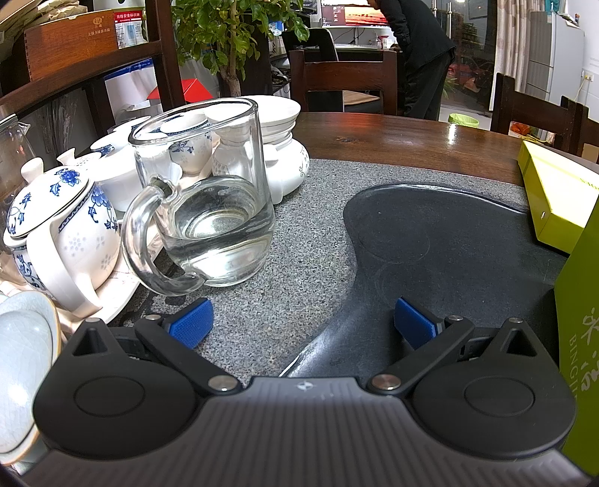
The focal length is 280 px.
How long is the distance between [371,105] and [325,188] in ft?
5.230

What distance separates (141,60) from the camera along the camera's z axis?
50.2 cm

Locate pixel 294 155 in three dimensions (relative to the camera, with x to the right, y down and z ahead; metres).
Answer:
(-0.009, -0.068, 0.231)

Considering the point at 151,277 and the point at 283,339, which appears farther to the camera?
the point at 283,339

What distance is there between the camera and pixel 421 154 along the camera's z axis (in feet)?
1.035

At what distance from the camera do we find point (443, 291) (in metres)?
0.161

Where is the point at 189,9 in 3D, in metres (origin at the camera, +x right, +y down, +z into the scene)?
(-0.433, -0.848, 0.726)

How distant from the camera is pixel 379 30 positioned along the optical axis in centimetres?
202.1

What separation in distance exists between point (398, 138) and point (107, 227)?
0.357m

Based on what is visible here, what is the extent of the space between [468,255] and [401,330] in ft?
0.311

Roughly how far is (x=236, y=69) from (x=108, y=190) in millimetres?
1162

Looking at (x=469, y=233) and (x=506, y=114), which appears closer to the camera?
(x=469, y=233)

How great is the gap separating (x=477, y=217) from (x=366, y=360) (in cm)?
17.1

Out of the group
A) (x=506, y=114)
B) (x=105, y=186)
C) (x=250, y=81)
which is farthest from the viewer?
(x=250, y=81)

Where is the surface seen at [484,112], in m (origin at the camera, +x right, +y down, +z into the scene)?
(2.341, -1.607, 2.845)

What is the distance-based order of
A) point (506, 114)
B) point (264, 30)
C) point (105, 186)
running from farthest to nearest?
point (264, 30) → point (506, 114) → point (105, 186)

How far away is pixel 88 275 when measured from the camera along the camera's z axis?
139 millimetres

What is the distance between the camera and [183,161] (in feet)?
0.372

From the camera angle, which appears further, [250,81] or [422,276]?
[250,81]

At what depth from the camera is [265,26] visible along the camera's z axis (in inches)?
37.51

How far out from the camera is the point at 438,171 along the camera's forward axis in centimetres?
28.2

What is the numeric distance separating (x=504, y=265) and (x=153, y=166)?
235 millimetres

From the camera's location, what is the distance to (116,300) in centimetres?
14.4
